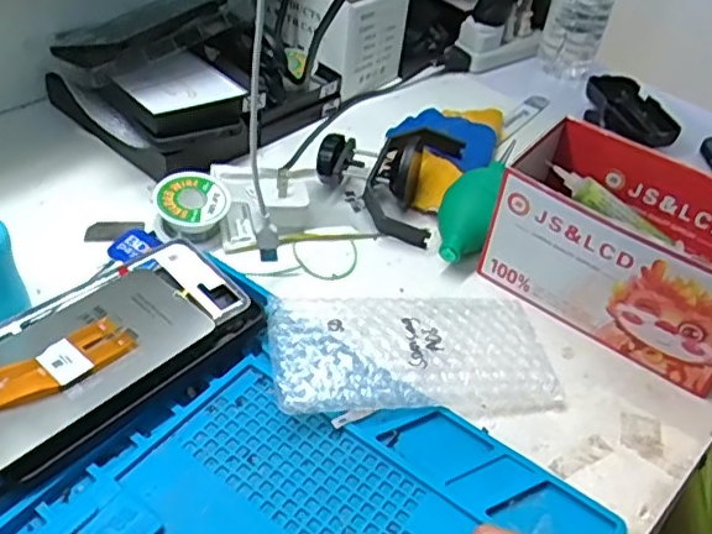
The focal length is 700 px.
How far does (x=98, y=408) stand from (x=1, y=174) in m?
0.279

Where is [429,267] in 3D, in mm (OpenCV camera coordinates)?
(55, 0, 522)

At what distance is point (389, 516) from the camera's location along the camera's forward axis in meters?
0.369

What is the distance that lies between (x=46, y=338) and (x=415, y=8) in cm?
57.8

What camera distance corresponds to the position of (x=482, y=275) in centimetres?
51.7

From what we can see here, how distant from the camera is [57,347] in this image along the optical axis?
1.272 ft

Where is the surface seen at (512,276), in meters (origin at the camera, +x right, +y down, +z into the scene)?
(0.111, 0.007, 0.499)

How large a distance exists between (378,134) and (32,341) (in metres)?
0.378

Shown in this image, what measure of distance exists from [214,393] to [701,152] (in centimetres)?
51.9

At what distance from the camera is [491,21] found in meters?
0.756

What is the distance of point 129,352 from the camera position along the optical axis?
39.5 cm

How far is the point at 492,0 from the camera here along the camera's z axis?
0.762 m

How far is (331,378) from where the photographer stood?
40.9 centimetres

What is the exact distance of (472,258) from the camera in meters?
0.522

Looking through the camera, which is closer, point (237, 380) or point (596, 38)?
point (237, 380)

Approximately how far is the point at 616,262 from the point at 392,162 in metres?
0.198

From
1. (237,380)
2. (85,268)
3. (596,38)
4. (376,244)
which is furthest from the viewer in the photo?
(596,38)

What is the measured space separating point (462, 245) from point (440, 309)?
0.205 feet

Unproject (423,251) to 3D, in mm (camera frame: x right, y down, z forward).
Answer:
(51, -12, 533)

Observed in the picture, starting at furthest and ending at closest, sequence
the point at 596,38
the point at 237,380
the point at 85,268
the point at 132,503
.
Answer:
the point at 596,38
the point at 85,268
the point at 237,380
the point at 132,503

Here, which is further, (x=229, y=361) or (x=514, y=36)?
(x=514, y=36)

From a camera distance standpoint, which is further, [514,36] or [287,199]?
[514,36]

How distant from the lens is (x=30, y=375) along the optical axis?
1.220 feet
